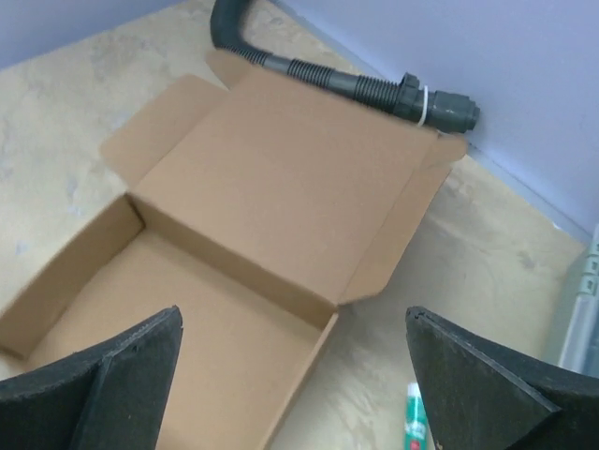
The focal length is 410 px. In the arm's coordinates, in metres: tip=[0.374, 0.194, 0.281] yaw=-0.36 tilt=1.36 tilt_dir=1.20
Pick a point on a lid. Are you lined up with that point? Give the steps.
Lid: at (288, 179)
Where the gripper would land, going straight down: (291, 402)
Gap right in the picture ≈ -0.004 m
Gap up in the picture ≈ 0.222 m
Picture right, in the arm's axes = (cos(yaw), sin(yaw)) = (cos(-0.36), sin(-0.36)) = (0.936, -0.352)
Picture up, in the arm's axes = (-sin(yaw), cos(yaw)) = (0.352, 0.936)
Move = gap right × picture right + gap up × picture up = -0.004 × (0.936, -0.352) + 0.222 × (0.352, 0.936) = (0.074, 0.209) m
Goal = tip + move = (0.374, 0.194) + (0.074, 0.209) = (0.448, 0.403) m
Length of the move = √(0.074² + 0.209²) = 0.222 m
Lined up (within 0.02 m)? 0.222 ≥ 0.02, so no
